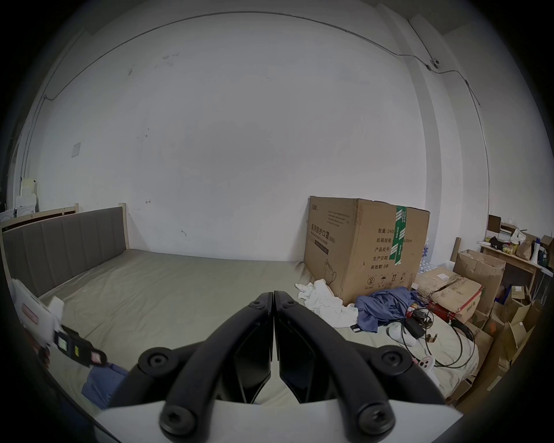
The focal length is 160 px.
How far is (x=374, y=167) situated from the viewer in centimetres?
118.9

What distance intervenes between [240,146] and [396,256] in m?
1.153

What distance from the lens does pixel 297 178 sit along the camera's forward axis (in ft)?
3.741

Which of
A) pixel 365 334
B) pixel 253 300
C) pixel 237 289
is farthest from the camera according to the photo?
pixel 237 289

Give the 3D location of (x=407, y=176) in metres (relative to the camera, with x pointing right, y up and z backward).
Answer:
(1.285, 0.452, -1.238)

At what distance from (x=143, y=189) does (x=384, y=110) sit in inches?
88.37

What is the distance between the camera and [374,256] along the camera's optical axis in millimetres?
621

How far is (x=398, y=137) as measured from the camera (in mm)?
1164

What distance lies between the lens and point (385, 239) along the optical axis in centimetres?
61.4

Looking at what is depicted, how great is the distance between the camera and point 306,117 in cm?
107.0

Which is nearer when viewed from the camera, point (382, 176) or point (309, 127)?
point (309, 127)

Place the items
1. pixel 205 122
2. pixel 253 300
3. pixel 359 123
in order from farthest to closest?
pixel 359 123 → pixel 205 122 → pixel 253 300

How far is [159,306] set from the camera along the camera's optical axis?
510 mm

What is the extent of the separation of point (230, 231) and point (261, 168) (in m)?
0.493

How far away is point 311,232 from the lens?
3.598 feet

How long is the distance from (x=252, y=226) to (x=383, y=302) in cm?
93.0

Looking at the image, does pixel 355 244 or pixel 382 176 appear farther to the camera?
pixel 382 176

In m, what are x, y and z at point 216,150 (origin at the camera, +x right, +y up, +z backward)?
(-0.424, 0.505, -1.038)

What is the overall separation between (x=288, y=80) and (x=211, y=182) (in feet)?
3.394

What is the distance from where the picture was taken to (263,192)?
1128 mm

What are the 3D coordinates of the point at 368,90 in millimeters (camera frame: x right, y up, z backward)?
(864, 1241, -1063)

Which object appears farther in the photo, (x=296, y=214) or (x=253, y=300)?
(x=296, y=214)

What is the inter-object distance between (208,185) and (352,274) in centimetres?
103.4
